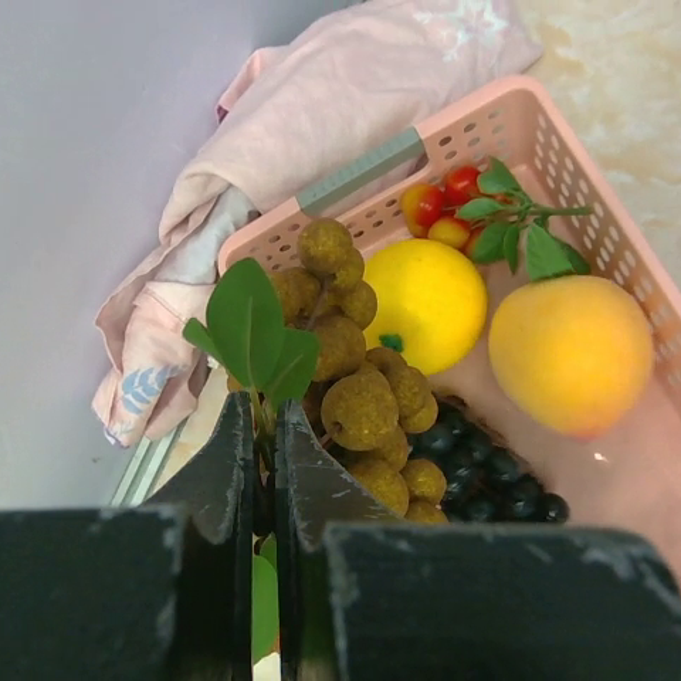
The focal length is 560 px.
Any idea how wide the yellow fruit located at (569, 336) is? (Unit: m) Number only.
0.080

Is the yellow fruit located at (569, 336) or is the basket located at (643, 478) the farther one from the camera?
basket

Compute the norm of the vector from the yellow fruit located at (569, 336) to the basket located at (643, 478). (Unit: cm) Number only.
11.2

